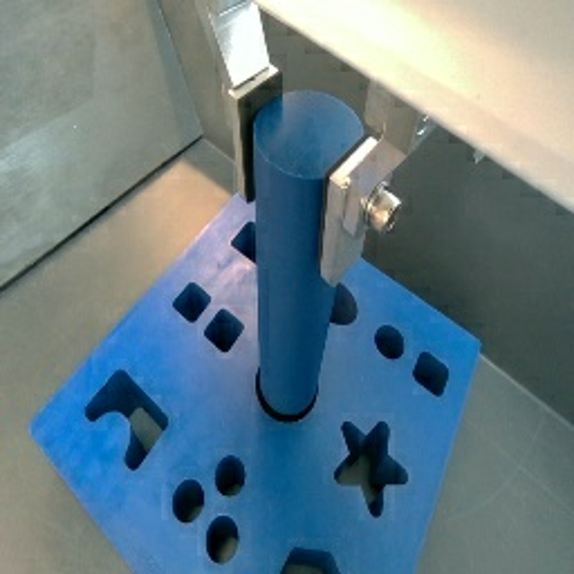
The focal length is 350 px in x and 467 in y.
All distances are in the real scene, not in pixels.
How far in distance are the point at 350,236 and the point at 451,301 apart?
242 millimetres

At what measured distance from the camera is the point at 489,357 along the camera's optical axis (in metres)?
0.316

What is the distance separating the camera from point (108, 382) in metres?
0.240

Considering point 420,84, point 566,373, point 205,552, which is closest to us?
point 420,84

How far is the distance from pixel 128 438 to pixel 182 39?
35.7cm

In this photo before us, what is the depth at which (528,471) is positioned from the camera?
27.1 cm

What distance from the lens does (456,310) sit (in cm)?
32.4

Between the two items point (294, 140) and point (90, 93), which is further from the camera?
point (90, 93)

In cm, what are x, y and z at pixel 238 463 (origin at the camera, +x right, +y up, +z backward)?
(-2.6, -8.3, -21.9)

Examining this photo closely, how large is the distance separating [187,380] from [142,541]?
0.076 m

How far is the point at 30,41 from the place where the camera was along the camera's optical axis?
346mm

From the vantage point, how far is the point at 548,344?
0.284 meters

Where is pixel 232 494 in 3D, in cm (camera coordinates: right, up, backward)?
(-3.3, -10.6, -23.6)

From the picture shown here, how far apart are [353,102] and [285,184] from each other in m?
0.231

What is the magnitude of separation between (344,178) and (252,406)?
0.157 metres

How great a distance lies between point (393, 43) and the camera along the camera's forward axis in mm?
74

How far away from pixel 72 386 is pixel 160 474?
0.079m

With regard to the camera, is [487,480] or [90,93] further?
[90,93]

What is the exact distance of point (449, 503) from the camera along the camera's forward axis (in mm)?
258

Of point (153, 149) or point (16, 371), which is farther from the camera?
point (153, 149)

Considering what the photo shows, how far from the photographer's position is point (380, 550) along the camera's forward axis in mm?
198

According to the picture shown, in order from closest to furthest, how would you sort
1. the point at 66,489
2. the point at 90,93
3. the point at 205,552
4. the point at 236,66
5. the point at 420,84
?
the point at 420,84 → the point at 236,66 → the point at 205,552 → the point at 66,489 → the point at 90,93

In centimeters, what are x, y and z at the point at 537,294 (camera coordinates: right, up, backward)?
(20.6, -0.5, -27.8)
